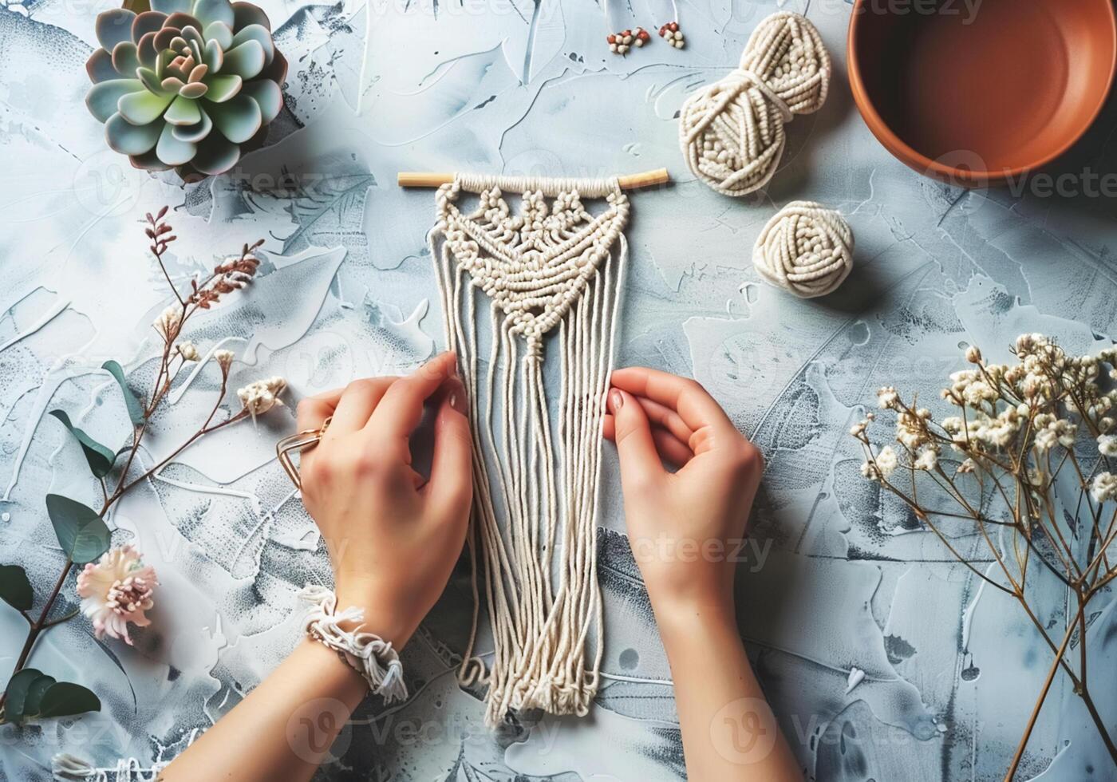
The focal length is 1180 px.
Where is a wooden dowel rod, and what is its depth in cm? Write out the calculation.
Pixel: (449, 178)
Edge pixels: (396, 180), (670, 180)
Size in the image = 670 - 396 = 274 px
Real size ≈ 15.6 cm
Depth = focal length × real size / size in the image = 1180 × 15.6 / 274 = 67.2 cm
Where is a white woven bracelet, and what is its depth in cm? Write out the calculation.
Pixel: (354, 642)
Edge pixels: (301, 589), (407, 696)
Size in the image = √((407 - 301)² + (696 - 589)²) = 151 px
Real size ≈ 7.7 cm
Depth = focal length × real size / size in the image = 1180 × 7.7 / 151 = 60.2 cm
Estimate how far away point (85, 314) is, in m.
0.68
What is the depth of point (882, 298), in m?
0.67
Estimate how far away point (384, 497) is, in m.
0.61
